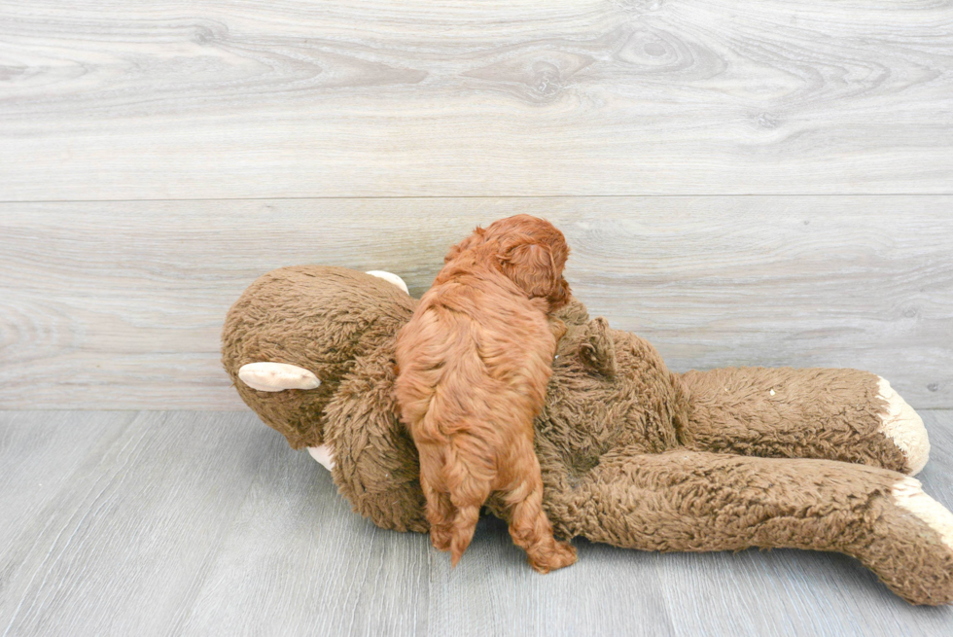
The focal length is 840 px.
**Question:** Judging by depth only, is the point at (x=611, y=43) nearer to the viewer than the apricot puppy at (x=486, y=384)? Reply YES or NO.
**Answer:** NO

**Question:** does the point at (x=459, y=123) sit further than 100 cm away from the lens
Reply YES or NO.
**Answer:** NO

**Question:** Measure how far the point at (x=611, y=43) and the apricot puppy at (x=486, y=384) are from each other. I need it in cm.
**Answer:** 28.4

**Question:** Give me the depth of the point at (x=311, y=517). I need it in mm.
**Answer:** 603

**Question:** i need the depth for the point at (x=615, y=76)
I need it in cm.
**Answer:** 61.9

